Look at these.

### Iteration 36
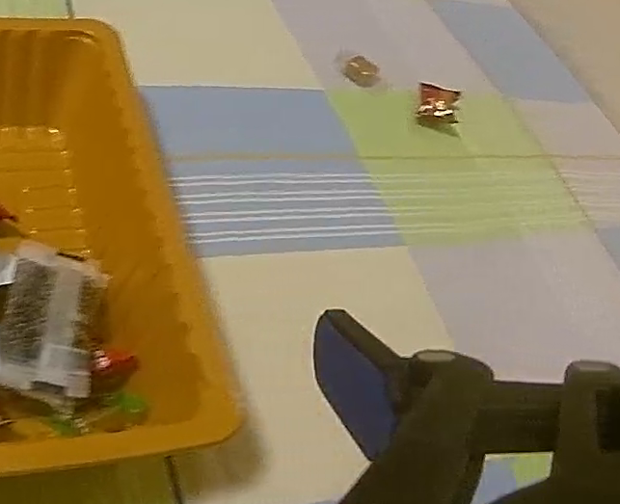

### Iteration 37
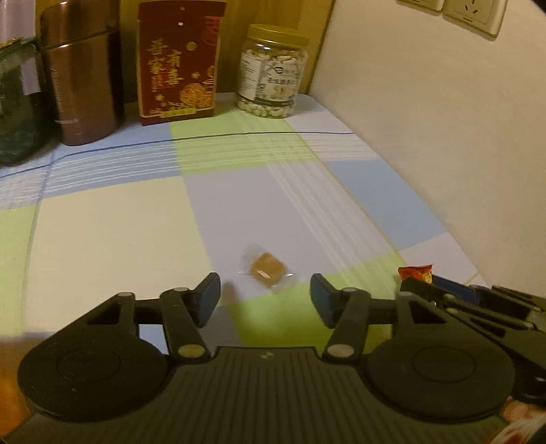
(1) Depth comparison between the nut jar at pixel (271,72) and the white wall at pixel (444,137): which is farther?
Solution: the nut jar
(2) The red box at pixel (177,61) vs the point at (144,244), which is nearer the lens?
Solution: the point at (144,244)
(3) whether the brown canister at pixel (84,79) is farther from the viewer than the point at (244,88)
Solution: no
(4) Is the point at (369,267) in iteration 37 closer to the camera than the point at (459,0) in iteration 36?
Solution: yes
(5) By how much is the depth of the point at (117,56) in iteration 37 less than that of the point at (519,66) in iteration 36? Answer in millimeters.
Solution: 405 millimeters
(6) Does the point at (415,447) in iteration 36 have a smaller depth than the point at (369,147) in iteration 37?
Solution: yes
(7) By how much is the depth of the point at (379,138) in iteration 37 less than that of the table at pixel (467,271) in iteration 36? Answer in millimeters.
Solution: 89 millimeters
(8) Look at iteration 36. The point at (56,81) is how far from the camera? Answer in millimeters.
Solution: approx. 404 millimeters
